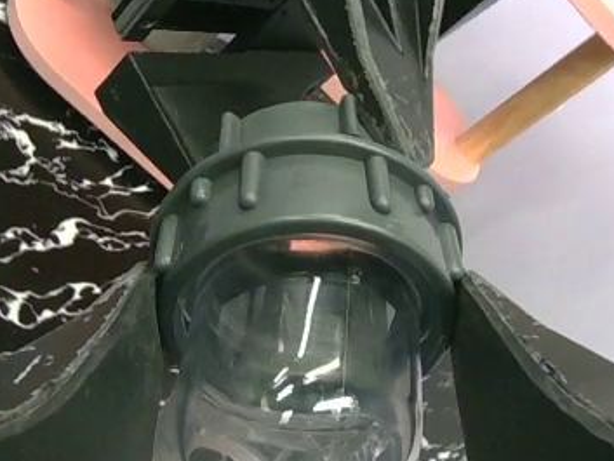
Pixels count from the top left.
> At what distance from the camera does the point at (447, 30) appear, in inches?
approx. 11in
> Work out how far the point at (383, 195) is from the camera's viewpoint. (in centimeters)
approx. 12cm
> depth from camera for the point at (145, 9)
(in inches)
approx. 8in
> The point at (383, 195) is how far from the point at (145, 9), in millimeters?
approx. 113mm
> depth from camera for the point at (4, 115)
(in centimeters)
approx. 51cm
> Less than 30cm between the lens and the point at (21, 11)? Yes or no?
no
